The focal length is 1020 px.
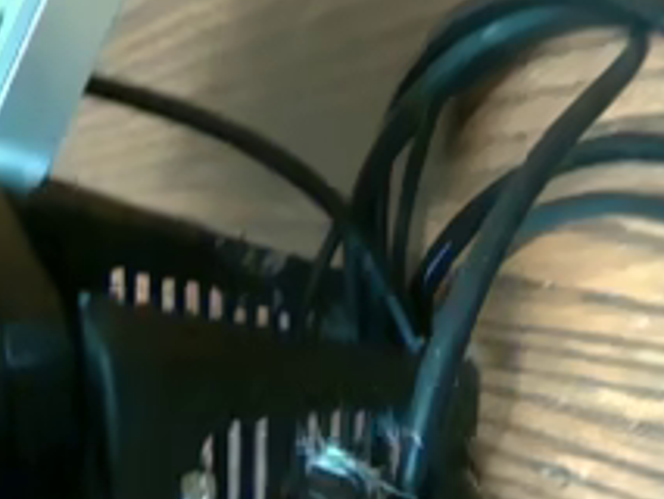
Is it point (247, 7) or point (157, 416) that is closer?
point (157, 416)

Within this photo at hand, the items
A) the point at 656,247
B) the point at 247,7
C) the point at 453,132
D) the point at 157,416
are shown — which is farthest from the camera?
the point at 247,7

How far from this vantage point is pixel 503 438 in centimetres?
20.4

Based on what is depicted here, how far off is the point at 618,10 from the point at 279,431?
8.8cm

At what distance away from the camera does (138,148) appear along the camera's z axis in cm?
29.8

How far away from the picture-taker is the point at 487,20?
18.4cm

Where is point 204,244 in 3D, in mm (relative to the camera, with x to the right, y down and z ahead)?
(-24, -1, 198)

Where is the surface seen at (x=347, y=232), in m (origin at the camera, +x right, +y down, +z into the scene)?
(0.004, -0.004, 0.210)

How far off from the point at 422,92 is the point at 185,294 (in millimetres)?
60

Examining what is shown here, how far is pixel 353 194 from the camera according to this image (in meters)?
0.211

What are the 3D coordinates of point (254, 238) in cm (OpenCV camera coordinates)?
(-1.9, -0.3, 26.0)

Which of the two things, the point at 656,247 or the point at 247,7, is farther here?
the point at 247,7

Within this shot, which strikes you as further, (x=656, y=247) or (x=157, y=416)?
(x=656, y=247)

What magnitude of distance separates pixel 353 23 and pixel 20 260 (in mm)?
98

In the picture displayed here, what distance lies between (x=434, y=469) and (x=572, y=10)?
10.5 centimetres

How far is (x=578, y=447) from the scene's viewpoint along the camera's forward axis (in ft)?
0.623

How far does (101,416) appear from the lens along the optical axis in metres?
0.137

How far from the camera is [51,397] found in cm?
14.0

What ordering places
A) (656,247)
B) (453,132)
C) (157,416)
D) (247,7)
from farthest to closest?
1. (247,7)
2. (453,132)
3. (656,247)
4. (157,416)

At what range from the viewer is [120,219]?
0.623ft

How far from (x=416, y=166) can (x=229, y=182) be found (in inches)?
2.93

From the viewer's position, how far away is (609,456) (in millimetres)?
185

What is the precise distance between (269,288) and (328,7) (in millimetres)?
68
